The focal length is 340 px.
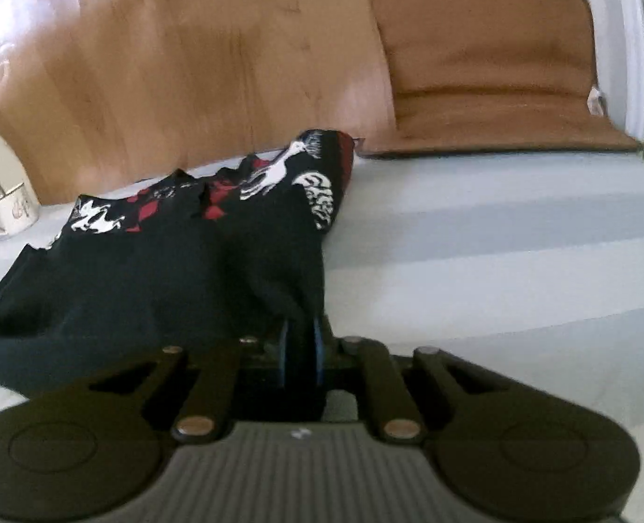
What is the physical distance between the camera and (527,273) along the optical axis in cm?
17.4

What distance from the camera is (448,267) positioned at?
192 millimetres

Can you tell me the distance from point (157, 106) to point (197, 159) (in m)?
0.110

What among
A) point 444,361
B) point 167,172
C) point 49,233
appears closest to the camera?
point 444,361

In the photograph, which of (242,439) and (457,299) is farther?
(457,299)

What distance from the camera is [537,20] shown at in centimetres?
31.6

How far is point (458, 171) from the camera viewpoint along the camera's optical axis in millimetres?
287

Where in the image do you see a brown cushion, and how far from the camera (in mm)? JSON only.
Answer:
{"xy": [493, 59], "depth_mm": 359}

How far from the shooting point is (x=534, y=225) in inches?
8.07

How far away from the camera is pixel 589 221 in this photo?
19.4 centimetres

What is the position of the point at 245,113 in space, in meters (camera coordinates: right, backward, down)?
(-0.107, -0.461, -0.211)

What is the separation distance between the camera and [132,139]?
492 millimetres

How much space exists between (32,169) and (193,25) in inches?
19.00

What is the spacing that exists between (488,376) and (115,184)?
0.644m

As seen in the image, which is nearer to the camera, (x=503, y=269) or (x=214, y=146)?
(x=503, y=269)

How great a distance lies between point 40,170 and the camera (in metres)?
0.534

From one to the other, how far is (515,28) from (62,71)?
697 millimetres

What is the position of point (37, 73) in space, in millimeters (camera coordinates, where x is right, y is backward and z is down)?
(-493, -387, -325)
